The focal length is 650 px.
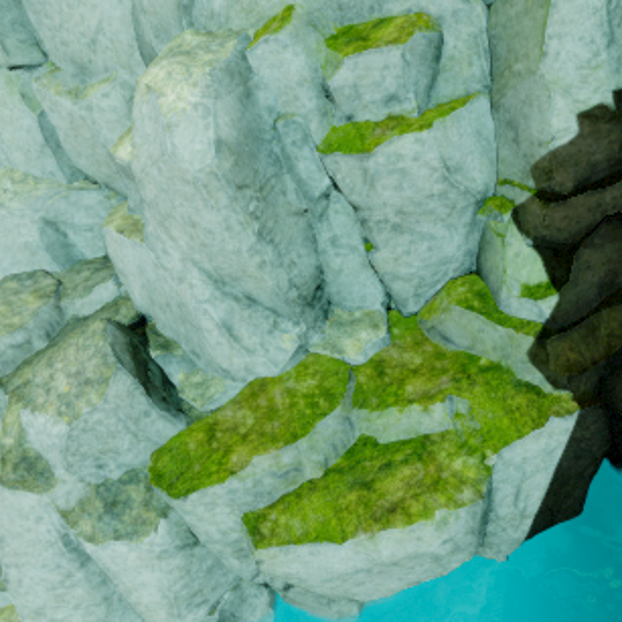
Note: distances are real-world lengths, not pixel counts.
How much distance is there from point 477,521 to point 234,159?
6.09 m

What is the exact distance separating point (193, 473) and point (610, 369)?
20.6 feet

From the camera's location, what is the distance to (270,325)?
420 inches

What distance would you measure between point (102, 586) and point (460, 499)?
19.2 feet

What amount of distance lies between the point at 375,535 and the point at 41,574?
5256mm

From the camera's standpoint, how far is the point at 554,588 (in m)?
10.9

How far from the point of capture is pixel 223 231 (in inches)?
374

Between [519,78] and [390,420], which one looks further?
[390,420]

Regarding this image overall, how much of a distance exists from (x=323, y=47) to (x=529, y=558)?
894cm

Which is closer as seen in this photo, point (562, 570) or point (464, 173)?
point (464, 173)

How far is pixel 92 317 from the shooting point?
41.9 feet

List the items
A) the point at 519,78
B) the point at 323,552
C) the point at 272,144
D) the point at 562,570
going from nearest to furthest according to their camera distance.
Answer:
the point at 519,78
the point at 323,552
the point at 272,144
the point at 562,570

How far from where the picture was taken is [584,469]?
1023 cm

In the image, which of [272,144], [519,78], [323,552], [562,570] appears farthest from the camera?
[562,570]

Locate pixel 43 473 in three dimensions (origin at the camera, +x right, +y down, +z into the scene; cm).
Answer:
(-404, 238, 996)

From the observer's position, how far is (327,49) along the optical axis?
9558 millimetres

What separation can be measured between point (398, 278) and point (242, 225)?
2.98m

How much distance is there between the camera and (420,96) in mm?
9418

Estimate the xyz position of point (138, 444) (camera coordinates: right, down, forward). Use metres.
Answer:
(-2.69, 2.02, 10.27)

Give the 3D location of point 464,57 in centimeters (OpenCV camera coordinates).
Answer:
(230, -383, 944)

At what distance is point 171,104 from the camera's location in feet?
29.0

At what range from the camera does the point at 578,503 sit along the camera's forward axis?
10.6 metres

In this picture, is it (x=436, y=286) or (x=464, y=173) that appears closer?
(x=464, y=173)
